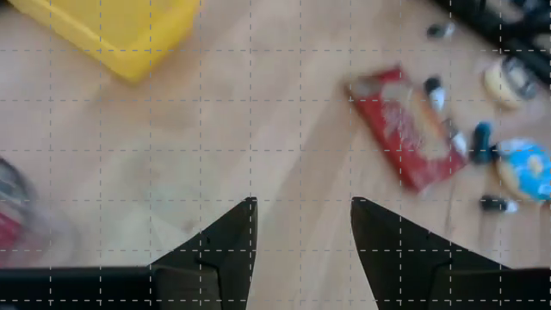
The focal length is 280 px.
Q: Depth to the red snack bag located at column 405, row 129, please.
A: ~0.330 m
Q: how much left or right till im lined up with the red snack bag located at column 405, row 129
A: right 0.140 m
